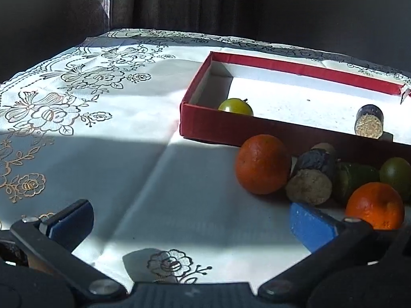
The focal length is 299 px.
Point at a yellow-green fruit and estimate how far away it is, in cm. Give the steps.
Pixel: (235, 107)
Endpoints: (221, 103), (252, 108)
Size in the image = sqrt((252 - 221)^2 + (108 - 103)^2) = 31 px
Actual size ≈ 2.9 cm
Distance from the camera = focal length * actual size / size in the image = 299 * 2.9 / 31 = 28.0 cm
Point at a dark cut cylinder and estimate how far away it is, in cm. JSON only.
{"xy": [369, 121], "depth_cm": 27.5}
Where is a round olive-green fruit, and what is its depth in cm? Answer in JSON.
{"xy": [396, 173], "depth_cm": 19.9}
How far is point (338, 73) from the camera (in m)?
0.39
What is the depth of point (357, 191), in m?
0.17
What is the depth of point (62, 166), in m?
0.22
